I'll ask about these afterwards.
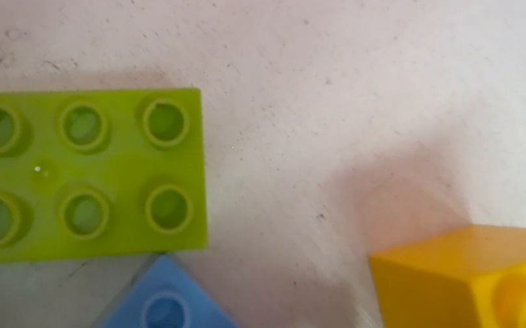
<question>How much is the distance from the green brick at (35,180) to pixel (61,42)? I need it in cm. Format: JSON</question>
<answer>{"estimate_cm": 3.8}</answer>
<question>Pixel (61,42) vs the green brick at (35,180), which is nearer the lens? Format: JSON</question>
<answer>{"estimate": "green brick at (35,180)"}</answer>
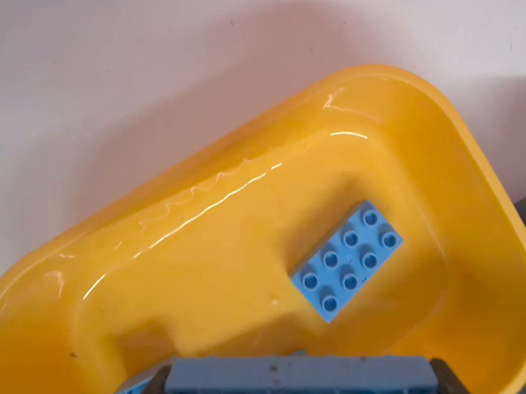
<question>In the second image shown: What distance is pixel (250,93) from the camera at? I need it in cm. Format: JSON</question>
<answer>{"estimate_cm": 23.1}</answer>
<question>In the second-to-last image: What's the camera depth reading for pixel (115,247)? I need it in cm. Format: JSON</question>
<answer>{"estimate_cm": 8.4}</answer>
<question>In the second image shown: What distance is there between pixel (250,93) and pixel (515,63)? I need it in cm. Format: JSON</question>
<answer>{"estimate_cm": 19.1}</answer>
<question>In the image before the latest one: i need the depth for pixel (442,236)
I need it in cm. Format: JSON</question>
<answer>{"estimate_cm": 12.0}</answer>
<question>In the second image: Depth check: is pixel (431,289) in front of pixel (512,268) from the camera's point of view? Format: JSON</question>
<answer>{"estimate": false}</answer>
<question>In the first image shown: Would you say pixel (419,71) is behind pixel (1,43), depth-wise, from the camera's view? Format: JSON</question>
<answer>{"estimate": true}</answer>
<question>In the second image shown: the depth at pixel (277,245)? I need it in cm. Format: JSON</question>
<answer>{"estimate_cm": 22.1}</answer>
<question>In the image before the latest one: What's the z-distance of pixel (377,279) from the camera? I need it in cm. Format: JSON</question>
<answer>{"estimate_cm": 11.5}</answer>
